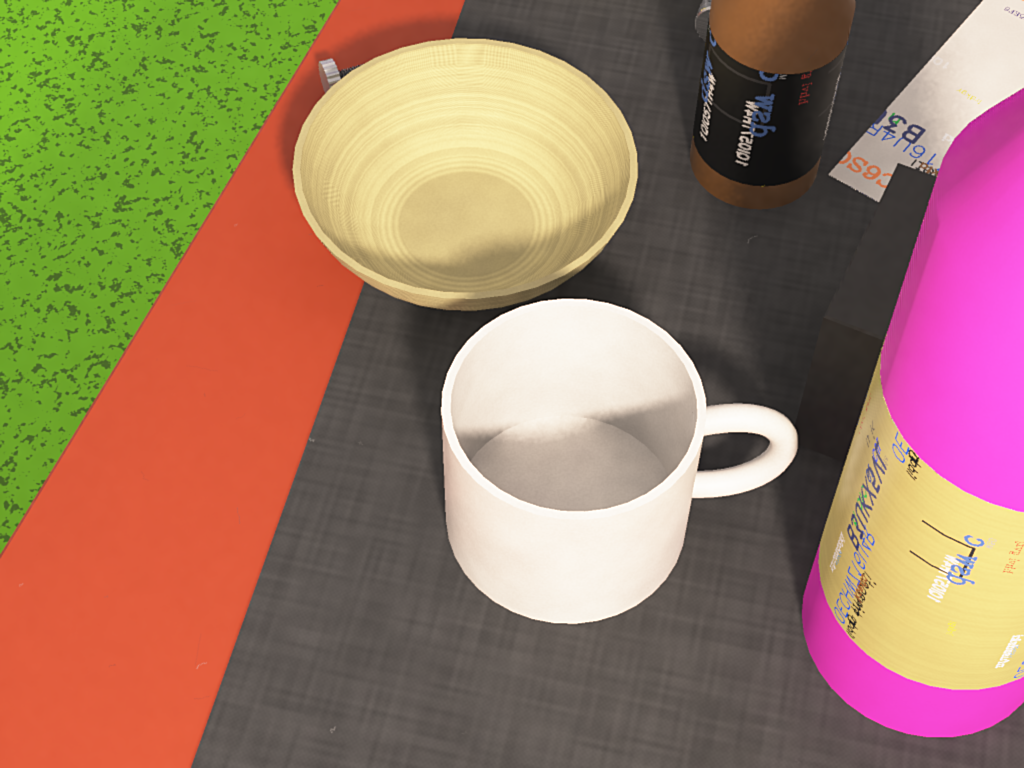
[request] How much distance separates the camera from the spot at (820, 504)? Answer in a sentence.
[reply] The scene depth at the spot at (820, 504) is 66.5 centimetres.
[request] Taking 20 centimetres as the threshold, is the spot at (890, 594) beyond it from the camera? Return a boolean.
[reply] True
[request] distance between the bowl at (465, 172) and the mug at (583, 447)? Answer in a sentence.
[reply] Measured point to point, the bowl at (465, 172) and the mug at (583, 447) are 14.7 centimetres apart.
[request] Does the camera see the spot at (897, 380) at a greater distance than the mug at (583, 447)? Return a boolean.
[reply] False
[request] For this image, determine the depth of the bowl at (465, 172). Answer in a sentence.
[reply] The depth of the bowl at (465, 172) is 75.2 centimetres.
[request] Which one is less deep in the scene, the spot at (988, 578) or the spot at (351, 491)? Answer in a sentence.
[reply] In this photo, of the spot at (988, 578) and the spot at (351, 491), the one closer to the camera is the spot at (988, 578).
